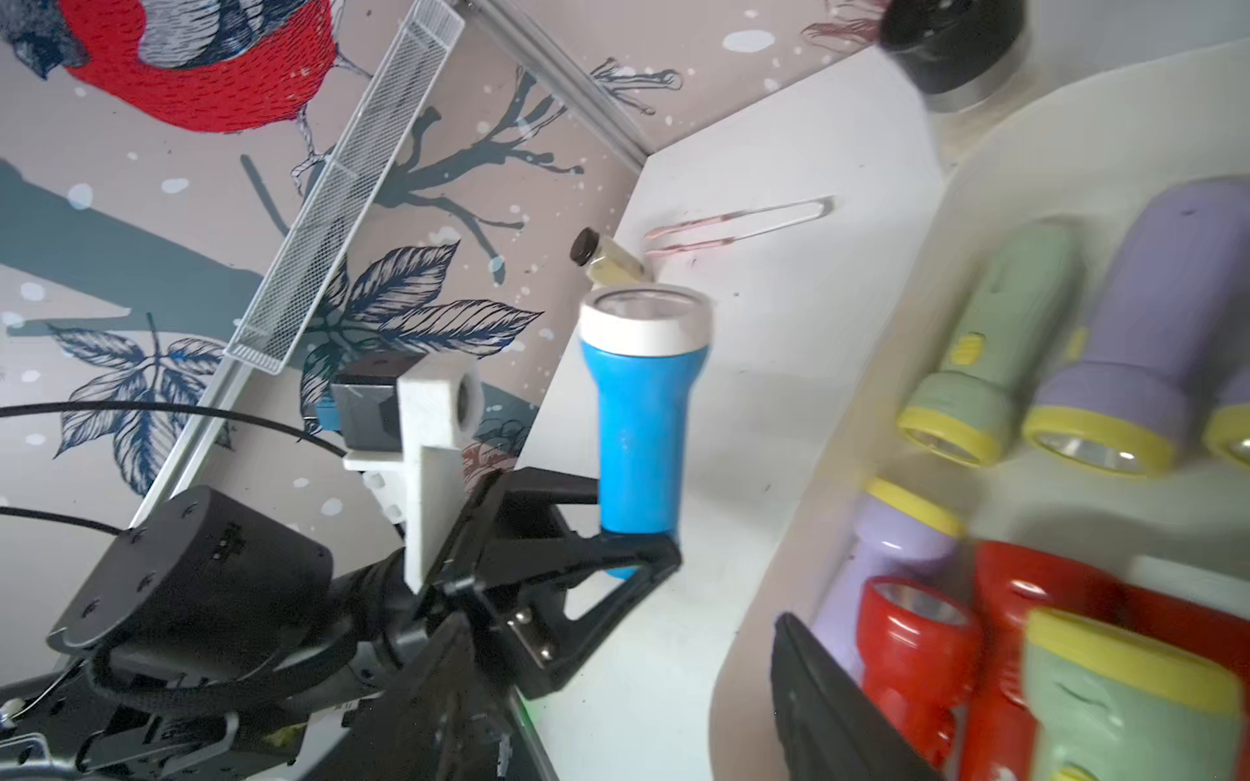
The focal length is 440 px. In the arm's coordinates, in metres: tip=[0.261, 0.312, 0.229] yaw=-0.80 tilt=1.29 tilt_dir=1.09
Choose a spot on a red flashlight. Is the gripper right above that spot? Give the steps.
Red flashlight: pixel (918, 638)
Spot straight below the gripper: (910, 704)
Offset right in the image ≈ 0.015 m
Offset up in the image ≈ 0.019 m
Image right, in the arm's axes = (cos(yaw), sin(yaw)) = (cos(-0.80), sin(-0.80)) = (0.697, -0.717)
Image up, in the arm's axes = (-sin(yaw), cos(yaw)) = (0.717, 0.697)
Move = offset right × image right + offset up × image up = 0.015 × (0.697, -0.717) + 0.019 × (0.717, 0.697) = (0.024, 0.002) m
Target = tip + move = (0.261, 0.312) + (0.024, 0.002) = (0.285, 0.314) m
Distance to move = √(0.024² + 0.002²) = 0.024 m
Lined up (within 0.02 m)? 0.024 ≥ 0.02, so no
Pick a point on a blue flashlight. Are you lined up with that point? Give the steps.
Blue flashlight: pixel (644, 327)
Spot straight below the gripper: (910, 704)
Offset right in the image ≈ 0.010 m, after correcting for the viewing angle (in raw pixels, the point is left of the landing spot)
Offset up in the image ≈ 0.082 m
Image right, in the arm's axes = (cos(yaw), sin(yaw)) = (cos(-0.80), sin(-0.80)) = (0.697, -0.717)
Image up, in the arm's axes = (-sin(yaw), cos(yaw)) = (0.717, 0.697)
Move = offset right × image right + offset up × image up = 0.010 × (0.697, -0.717) + 0.082 × (0.717, 0.697) = (0.066, 0.050) m
Target = tip + move = (0.261, 0.312) + (0.066, 0.050) = (0.327, 0.362) m
Distance to move = √(0.066² + 0.050²) = 0.083 m
Lined up (within 0.02 m)? 0.083 ≥ 0.02, so no
